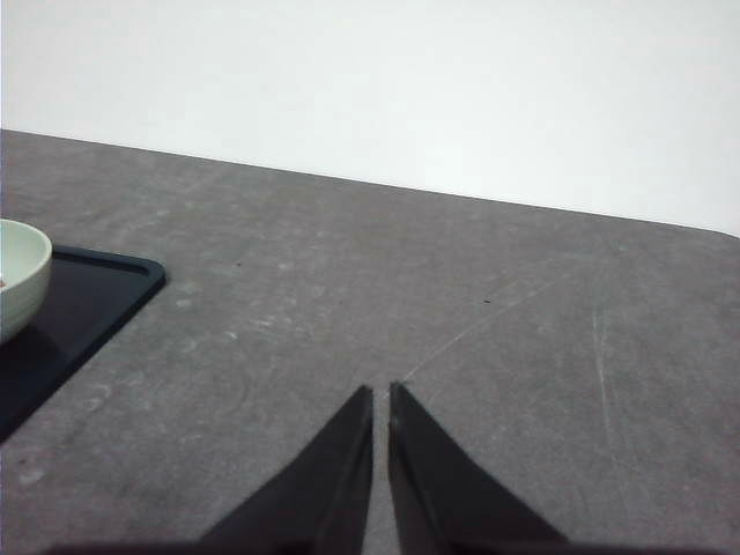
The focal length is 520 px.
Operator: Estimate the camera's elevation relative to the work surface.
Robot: 0.226 m
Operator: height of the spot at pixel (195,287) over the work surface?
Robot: 0.000 m
